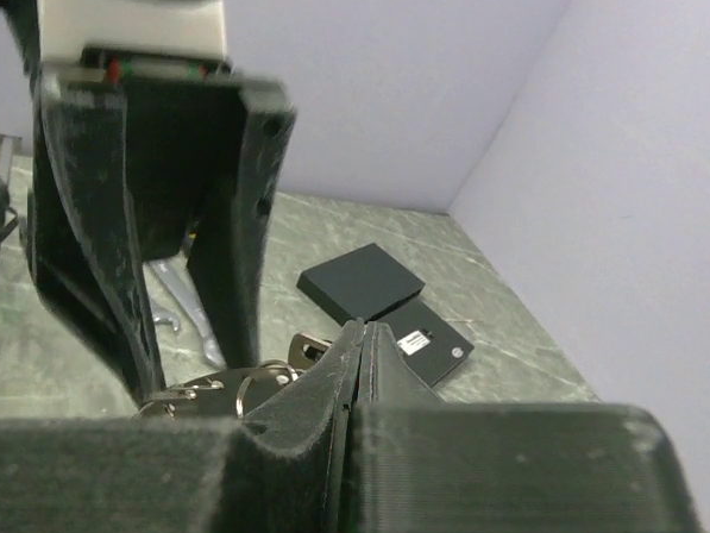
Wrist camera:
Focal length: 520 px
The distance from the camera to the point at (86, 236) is 0.169 m.
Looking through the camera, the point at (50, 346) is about 0.457 m away.
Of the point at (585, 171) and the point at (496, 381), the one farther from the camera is the point at (585, 171).
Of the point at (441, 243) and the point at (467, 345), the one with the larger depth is the point at (441, 243).
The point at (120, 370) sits 0.203 m from the camera.
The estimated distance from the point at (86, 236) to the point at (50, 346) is 0.346 m.
